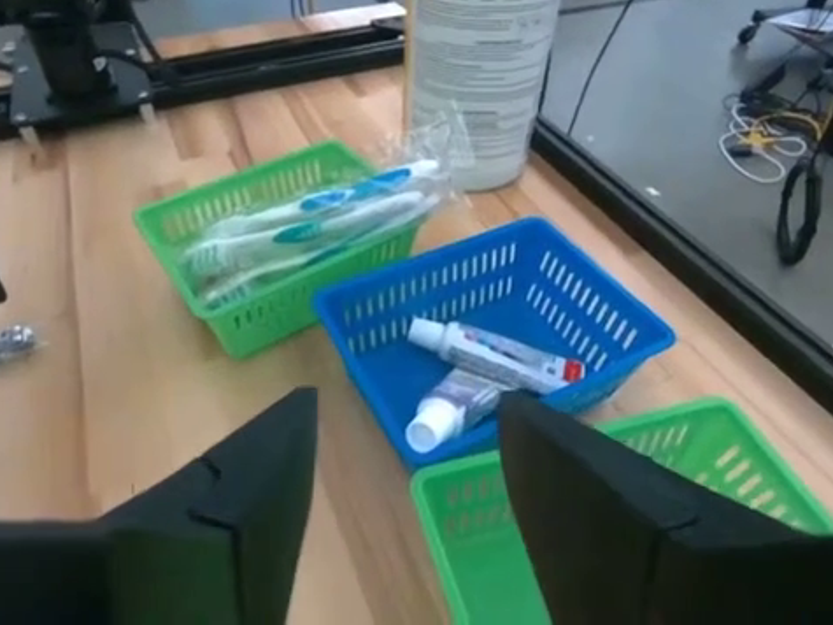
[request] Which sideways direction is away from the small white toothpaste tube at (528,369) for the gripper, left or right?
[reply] left
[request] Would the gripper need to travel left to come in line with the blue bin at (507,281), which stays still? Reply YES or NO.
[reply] NO
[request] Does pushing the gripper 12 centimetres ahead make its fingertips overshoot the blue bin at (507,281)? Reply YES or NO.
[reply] NO
